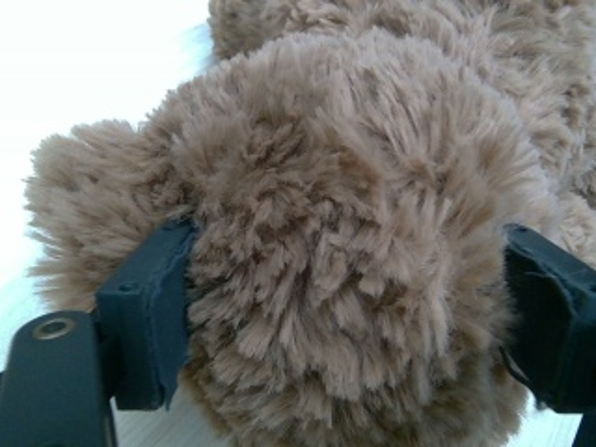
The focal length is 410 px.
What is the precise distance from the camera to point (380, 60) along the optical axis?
8.1 cm

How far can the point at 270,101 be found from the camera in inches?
3.11

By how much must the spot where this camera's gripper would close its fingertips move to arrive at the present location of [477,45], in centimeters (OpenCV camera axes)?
(4.3, -6.1, 0.6)

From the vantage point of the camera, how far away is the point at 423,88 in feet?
0.261

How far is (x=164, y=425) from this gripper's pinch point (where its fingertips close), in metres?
0.098

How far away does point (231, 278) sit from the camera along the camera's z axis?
0.075m

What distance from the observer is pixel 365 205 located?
0.230ft

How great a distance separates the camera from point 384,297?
0.227ft

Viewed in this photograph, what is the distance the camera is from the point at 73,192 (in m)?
0.087

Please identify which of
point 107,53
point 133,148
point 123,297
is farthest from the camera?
point 107,53

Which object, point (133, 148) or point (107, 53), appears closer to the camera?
point (133, 148)

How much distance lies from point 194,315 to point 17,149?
0.146 metres

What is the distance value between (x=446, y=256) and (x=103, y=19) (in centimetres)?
22.4

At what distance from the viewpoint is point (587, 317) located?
2.47 inches

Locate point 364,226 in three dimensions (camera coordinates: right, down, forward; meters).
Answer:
(0.012, 0.000, 0.070)

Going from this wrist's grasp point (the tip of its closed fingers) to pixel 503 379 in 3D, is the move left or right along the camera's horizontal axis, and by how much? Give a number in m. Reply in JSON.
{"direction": "right", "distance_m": 0.030}

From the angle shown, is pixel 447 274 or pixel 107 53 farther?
pixel 107 53

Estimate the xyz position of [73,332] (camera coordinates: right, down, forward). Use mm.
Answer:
(-34, 17, 62)

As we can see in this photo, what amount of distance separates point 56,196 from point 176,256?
0.035m

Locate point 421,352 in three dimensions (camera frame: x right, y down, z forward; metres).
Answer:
(0.021, 0.022, 0.068)

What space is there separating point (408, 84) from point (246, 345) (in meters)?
0.058

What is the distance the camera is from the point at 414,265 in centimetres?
6.9

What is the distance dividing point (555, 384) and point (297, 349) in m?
0.044

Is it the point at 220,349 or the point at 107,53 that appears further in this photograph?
the point at 107,53

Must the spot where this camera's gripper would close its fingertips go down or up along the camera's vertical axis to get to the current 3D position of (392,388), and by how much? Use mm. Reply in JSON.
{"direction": "down", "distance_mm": 21}

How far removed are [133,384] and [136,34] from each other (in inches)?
8.15

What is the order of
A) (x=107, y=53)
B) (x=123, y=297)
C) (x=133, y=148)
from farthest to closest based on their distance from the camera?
(x=107, y=53), (x=133, y=148), (x=123, y=297)
